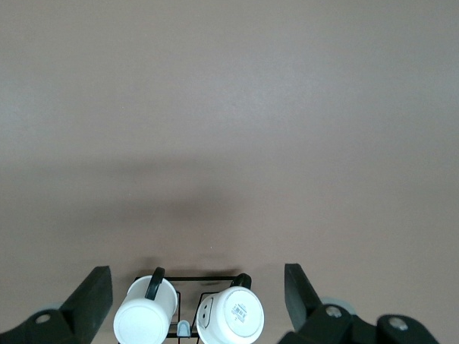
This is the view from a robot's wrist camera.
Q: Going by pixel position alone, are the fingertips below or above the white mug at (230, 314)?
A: above
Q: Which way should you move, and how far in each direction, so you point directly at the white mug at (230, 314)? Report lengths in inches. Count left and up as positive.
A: (-1.3, -8.2)
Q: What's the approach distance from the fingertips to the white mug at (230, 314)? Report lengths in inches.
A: 10.6
